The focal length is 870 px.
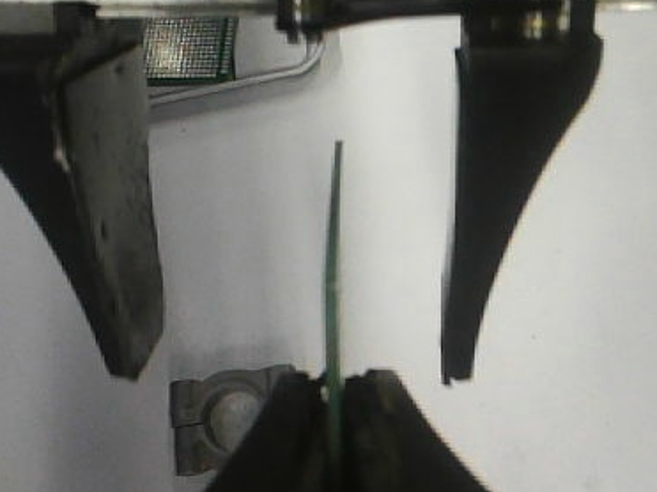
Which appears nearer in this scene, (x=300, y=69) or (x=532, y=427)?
(x=532, y=427)

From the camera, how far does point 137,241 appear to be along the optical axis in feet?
0.616

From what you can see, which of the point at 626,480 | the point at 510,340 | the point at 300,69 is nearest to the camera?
the point at 626,480

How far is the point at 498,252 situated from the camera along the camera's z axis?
16.3 cm

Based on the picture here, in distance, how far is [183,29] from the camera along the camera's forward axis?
42.0cm

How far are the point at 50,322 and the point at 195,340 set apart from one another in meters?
0.069

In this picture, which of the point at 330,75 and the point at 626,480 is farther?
the point at 330,75

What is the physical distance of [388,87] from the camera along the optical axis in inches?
15.56

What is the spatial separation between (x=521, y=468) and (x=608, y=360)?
54mm

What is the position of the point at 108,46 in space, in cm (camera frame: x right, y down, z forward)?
(-4.4, -4.0, 17.3)

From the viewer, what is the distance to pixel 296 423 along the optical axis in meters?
0.108

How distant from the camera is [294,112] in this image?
40.0 cm

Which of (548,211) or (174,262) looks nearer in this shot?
(548,211)

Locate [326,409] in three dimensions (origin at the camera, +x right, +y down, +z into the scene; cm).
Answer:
(0.0, 2.2, 11.9)

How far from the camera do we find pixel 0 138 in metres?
0.158

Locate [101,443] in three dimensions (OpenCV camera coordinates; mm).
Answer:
(-95, 83, 368)

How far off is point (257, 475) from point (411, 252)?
28.1 centimetres

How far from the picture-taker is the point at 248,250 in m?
0.383

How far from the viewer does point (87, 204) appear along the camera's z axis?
6.49 inches

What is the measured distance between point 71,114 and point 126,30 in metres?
0.033

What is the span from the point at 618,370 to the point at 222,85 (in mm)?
215

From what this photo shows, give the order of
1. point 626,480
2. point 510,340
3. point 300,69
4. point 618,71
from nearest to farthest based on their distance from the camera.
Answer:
point 626,480 < point 510,340 < point 618,71 < point 300,69

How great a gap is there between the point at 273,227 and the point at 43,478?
0.143 metres
